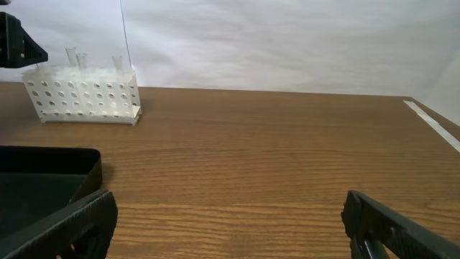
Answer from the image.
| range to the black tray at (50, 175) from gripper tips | 0.344 metres |
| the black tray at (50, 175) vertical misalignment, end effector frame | 0.138 metres down |
